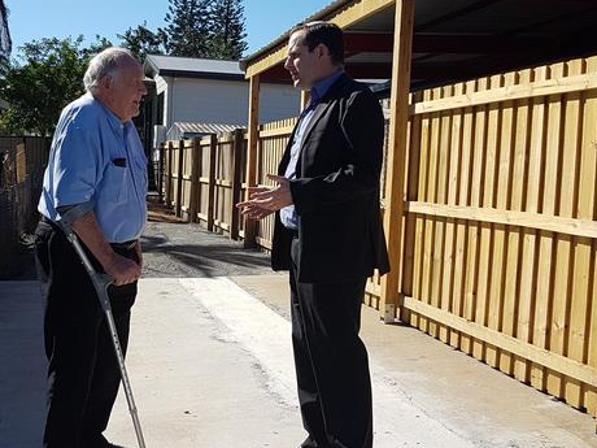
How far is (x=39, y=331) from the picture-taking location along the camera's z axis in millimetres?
6164

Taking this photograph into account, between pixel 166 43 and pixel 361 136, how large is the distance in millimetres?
62761

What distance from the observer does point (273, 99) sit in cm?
2594

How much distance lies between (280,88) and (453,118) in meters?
20.4

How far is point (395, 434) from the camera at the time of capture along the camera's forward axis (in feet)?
13.4

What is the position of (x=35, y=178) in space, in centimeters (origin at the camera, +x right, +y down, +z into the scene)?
(-595, -103, 1706)

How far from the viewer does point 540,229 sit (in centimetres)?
490

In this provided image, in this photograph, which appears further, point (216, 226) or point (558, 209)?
point (216, 226)

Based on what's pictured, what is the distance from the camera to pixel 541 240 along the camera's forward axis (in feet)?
16.2

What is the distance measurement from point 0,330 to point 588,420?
4.44 m

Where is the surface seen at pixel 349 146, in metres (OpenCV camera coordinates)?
(0.21, -0.32, 3.12)

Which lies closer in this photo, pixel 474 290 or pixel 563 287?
pixel 563 287

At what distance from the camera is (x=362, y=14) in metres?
7.51

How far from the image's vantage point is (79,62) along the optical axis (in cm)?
3231

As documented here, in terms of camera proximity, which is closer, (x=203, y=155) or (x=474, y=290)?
(x=474, y=290)

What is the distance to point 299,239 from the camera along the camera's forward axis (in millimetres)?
3285

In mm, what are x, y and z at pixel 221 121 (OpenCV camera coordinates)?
(-2678, -3553, 26278)

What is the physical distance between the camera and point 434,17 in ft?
29.5

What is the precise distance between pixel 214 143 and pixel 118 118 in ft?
38.6

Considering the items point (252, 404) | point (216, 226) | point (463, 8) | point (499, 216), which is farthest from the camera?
point (216, 226)

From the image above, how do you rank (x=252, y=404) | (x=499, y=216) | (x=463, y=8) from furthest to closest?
(x=463, y=8)
(x=499, y=216)
(x=252, y=404)

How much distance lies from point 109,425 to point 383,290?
332 centimetres

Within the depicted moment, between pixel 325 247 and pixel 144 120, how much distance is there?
2898 centimetres
